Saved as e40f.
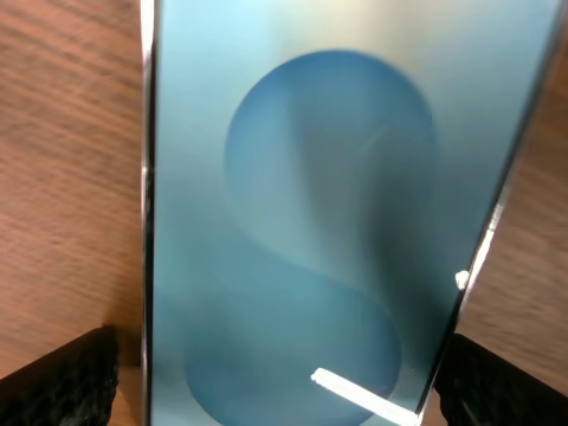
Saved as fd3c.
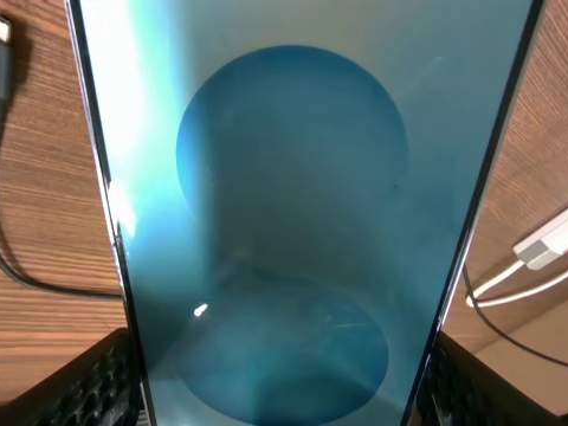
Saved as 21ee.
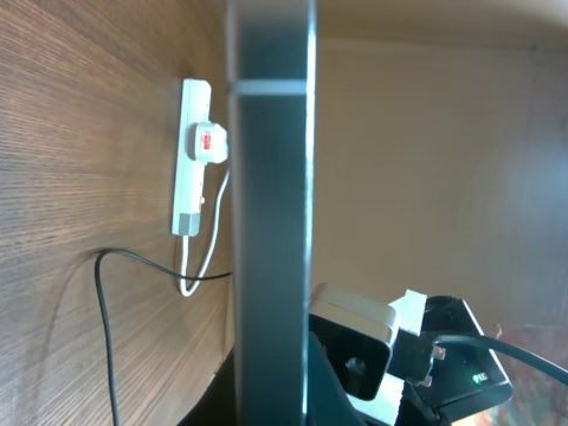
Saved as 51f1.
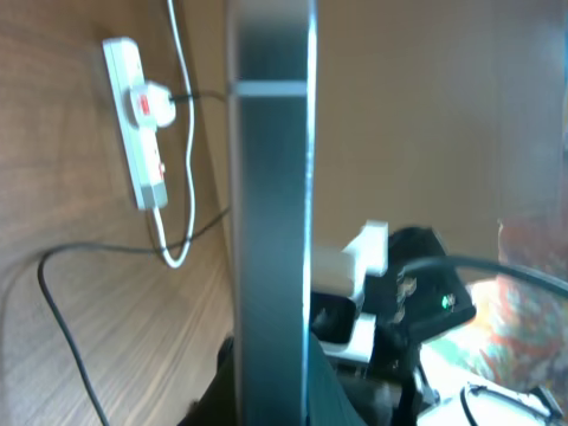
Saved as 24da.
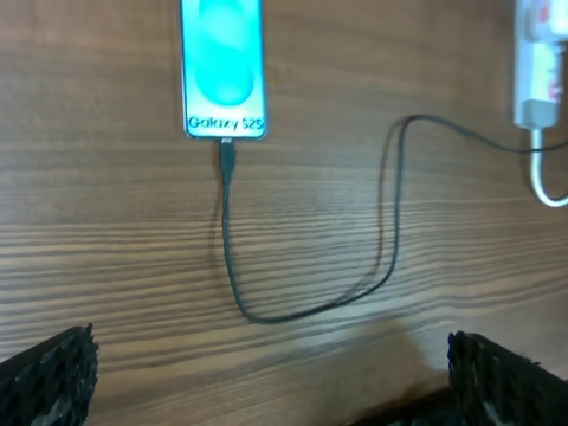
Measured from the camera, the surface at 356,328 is 39.9 cm away.
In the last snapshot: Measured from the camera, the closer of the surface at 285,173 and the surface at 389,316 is the surface at 285,173.
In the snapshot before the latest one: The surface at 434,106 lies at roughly 83.3 cm from the camera.
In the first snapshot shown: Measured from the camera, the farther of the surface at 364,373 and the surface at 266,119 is the surface at 364,373.
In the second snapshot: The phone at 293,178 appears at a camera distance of 7.3 cm.
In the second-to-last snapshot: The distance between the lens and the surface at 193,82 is 80.6 cm.
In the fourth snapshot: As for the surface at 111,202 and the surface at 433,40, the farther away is the surface at 433,40.
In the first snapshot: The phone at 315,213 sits 8.0 cm from the camera.
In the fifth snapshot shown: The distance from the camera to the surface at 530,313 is 53.3 cm.
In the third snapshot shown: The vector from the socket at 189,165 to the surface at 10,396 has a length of 31.1 cm.
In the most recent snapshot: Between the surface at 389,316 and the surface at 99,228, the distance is 30.4 cm.
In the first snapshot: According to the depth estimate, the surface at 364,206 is 8.0 cm from the camera.
